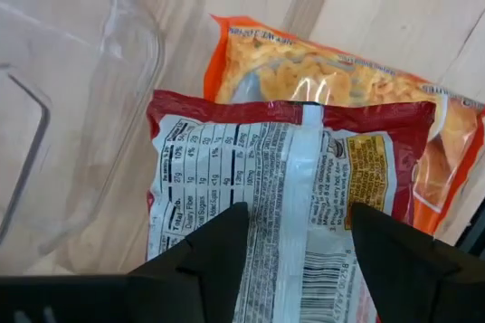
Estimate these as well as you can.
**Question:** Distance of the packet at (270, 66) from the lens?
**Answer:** around 14.0cm

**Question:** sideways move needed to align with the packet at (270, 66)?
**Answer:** left 1.1cm

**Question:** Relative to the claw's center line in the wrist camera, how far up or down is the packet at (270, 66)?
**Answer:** up 5.2cm

